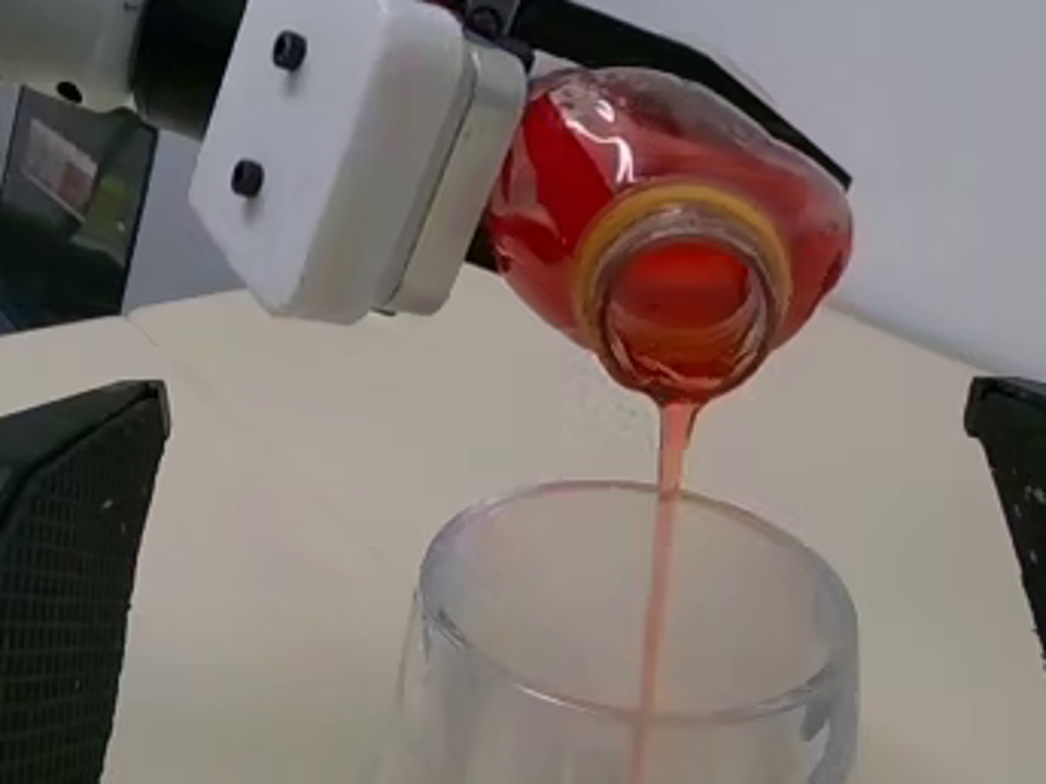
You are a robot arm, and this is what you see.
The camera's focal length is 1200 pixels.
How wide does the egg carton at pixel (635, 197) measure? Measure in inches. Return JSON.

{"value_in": null}

